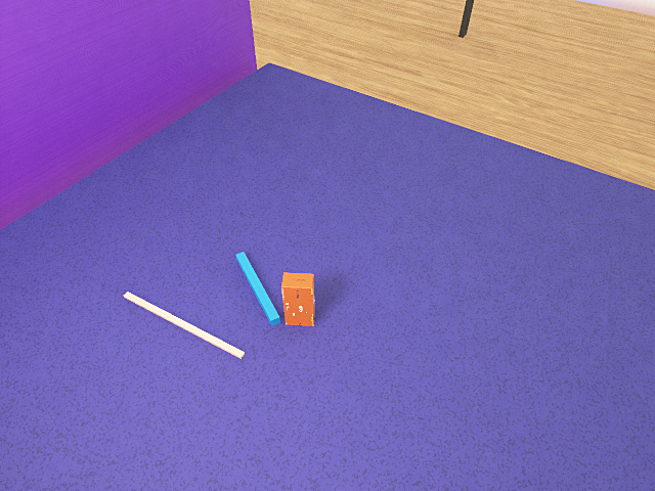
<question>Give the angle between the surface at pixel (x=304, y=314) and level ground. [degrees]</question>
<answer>90 degrees</answer>
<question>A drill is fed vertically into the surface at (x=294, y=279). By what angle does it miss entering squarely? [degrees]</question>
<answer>0 degrees</answer>
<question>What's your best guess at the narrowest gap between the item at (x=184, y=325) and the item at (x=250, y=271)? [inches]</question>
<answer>2.2 inches</answer>
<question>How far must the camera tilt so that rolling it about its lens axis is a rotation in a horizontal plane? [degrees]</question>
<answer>43 degrees</answer>
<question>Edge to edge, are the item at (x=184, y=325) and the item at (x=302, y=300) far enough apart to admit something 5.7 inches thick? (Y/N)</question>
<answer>N</answer>
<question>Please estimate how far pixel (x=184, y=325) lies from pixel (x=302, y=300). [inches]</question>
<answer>7.1 inches</answer>
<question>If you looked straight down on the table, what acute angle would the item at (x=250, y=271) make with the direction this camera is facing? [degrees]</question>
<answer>28 degrees</answer>
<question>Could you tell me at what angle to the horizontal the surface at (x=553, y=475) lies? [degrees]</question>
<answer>0 degrees</answer>
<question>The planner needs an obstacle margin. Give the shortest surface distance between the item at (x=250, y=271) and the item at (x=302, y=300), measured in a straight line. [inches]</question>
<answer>0.3 inches</answer>
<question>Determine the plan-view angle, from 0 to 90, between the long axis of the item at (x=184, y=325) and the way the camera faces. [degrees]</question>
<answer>62 degrees</answer>
